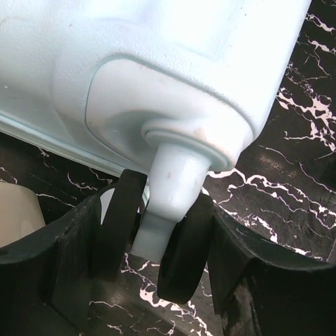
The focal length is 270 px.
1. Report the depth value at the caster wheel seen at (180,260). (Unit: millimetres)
114 millimetres.
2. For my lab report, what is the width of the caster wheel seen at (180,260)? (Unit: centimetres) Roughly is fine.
2 centimetres.
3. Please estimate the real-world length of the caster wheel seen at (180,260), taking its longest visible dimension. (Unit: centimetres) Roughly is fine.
5 centimetres.
